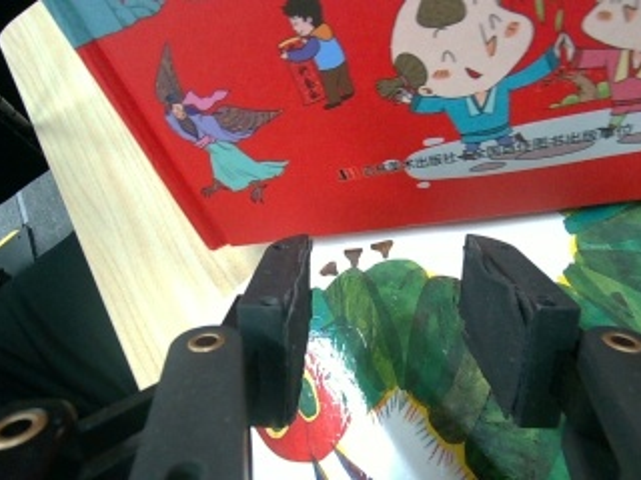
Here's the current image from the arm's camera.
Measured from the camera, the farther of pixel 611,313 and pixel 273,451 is pixel 273,451.
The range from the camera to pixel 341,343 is 5 inches.
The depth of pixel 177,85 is 5 inches.
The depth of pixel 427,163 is 4 inches.
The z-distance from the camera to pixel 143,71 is 5 inches.
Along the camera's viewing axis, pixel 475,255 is 3 inches out.
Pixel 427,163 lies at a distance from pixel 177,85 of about 3 inches.
